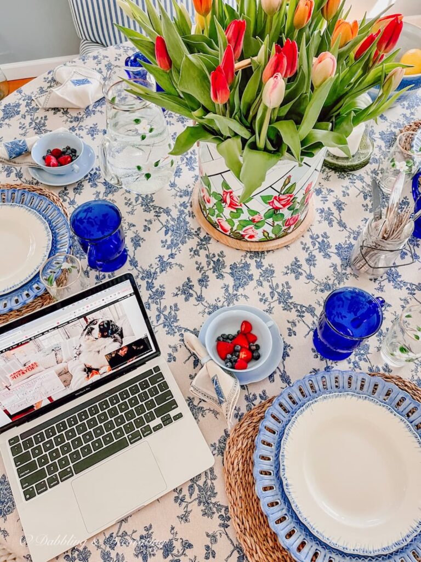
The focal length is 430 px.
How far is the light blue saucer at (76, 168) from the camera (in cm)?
101.2
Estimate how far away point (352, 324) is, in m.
0.829
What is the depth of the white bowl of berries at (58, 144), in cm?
100.9
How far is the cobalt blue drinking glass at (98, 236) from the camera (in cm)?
90.0
